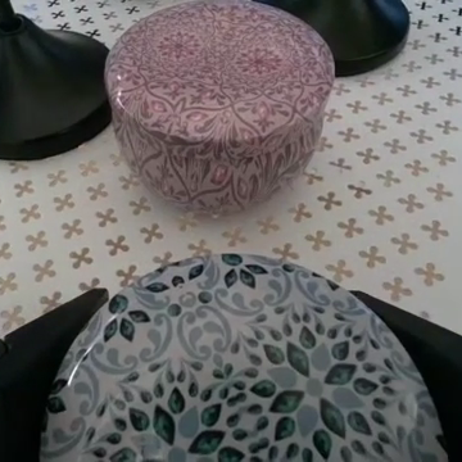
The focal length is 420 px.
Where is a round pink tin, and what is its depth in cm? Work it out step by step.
Pixel: (218, 95)
Edges: (112, 105), (325, 105)
Apparent span = 325 − 112 = 213 px
Actual span ≈ 5.4 cm
Distance = focal length × actual span / apparent span = 420 × 5.4 / 213 = 10.6 cm
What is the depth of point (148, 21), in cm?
12.2
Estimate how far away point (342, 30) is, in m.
0.164
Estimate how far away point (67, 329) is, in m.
0.081
